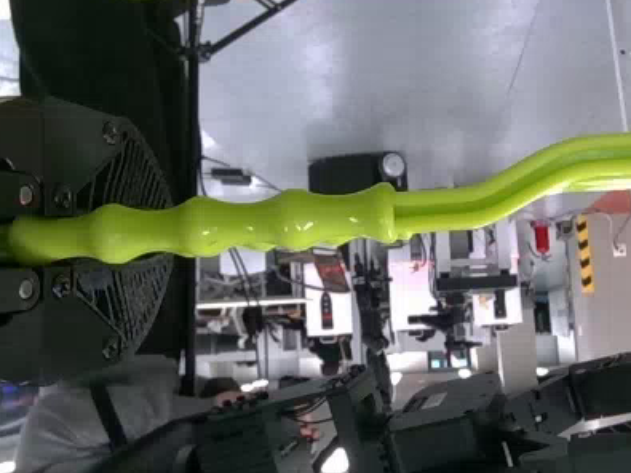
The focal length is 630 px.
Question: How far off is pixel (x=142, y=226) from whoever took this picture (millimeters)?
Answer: 152 millimeters.

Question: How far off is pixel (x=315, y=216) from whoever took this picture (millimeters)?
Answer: 143 millimeters.

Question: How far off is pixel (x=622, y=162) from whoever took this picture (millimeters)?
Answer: 157 millimeters.

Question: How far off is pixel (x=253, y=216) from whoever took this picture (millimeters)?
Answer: 143 millimeters.

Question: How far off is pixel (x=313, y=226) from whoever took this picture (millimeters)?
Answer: 144 millimeters.

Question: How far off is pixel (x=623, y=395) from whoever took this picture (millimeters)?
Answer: 308 millimeters.

